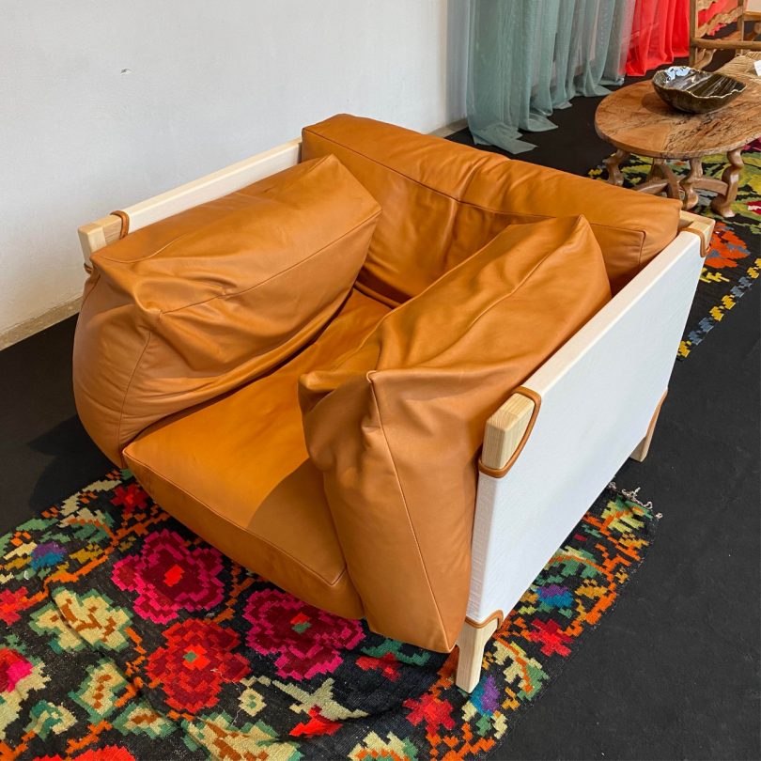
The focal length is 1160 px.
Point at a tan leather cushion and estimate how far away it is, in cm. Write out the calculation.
Position in the image: (438, 416)
Endpoints: (366, 615), (532, 225)
Size in pixels = √((532 - 366)² + (615 - 225)²) = 424 px
True size ≈ 74.9 cm
Depth = focal length × true size / size in pixels = 1160 × 74.9 / 424 = 204.9 cm
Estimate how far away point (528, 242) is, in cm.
228.2
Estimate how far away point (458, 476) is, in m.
2.029
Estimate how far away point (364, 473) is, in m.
1.955
